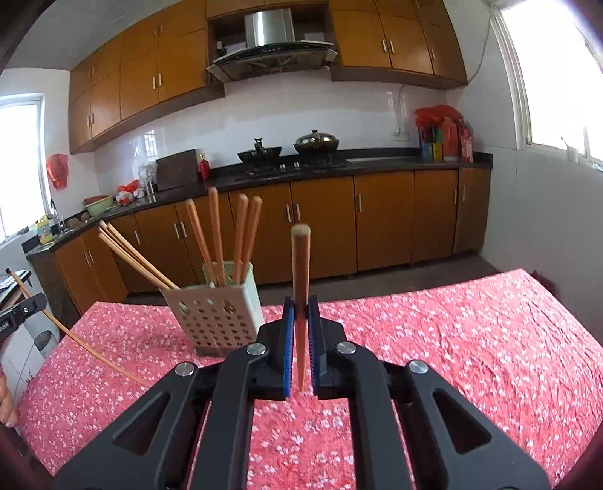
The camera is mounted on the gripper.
the holder @ (215, 317) further than 0.7 feet from cam
Answer yes or no.
yes

Pick the nearer of pixel (474, 388) and pixel (297, 131).
pixel (474, 388)

Find the distance between the holder @ (215, 317) and pixel (327, 224).
3.9 feet

Taking depth into account, what's the distance between pixel (403, 121) and pixel (328, 49)?
3.0 feet

How far is it from pixel (474, 388) over to pixel (332, 204)?
4.1 feet

